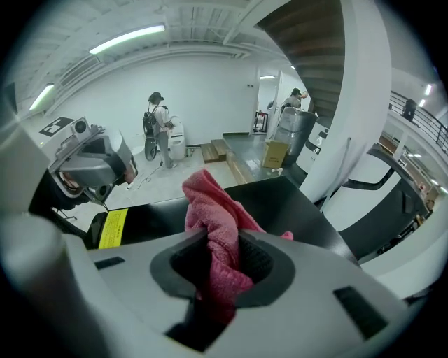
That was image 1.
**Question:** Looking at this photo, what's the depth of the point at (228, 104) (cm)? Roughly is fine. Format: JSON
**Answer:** {"answer_cm": 268}

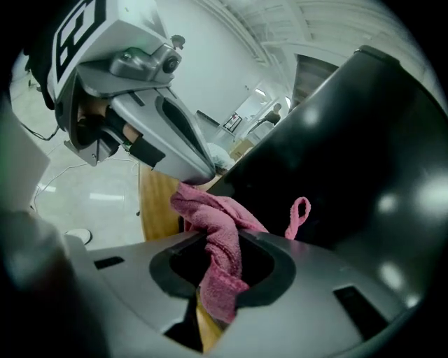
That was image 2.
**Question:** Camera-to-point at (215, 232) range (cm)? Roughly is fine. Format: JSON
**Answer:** {"answer_cm": 9}

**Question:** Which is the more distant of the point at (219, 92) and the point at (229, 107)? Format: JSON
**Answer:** {"answer": "point at (229, 107)"}

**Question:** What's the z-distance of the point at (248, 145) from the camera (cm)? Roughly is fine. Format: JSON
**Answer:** {"answer_cm": 193}

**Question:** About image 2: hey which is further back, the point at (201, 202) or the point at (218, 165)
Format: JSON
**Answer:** {"answer": "point at (218, 165)"}

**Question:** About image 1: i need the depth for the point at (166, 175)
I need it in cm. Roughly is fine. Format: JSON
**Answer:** {"answer_cm": 219}

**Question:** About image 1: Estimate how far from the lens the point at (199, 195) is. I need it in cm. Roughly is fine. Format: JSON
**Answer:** {"answer_cm": 11}

